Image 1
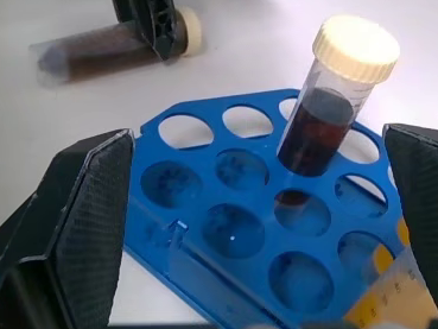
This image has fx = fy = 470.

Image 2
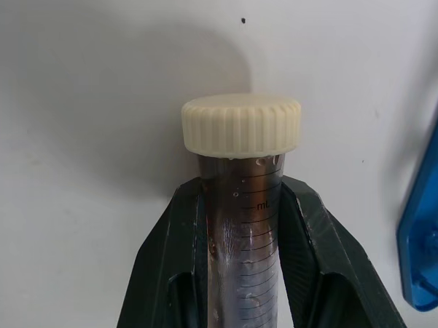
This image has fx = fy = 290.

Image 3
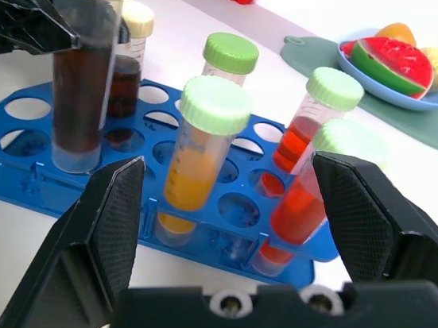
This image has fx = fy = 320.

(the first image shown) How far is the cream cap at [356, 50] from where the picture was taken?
0.179 meters
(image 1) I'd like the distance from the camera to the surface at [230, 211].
0.215 meters
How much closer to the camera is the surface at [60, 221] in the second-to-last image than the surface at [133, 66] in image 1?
0.224 meters
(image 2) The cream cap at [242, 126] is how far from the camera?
0.070 meters
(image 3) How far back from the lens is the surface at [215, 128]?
0.144 meters
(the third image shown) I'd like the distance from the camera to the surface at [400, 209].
0.068 meters
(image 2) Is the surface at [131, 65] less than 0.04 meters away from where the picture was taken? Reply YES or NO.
NO
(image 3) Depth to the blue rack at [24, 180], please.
0.212 meters
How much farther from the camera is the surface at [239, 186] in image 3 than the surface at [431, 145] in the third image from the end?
0.132 meters
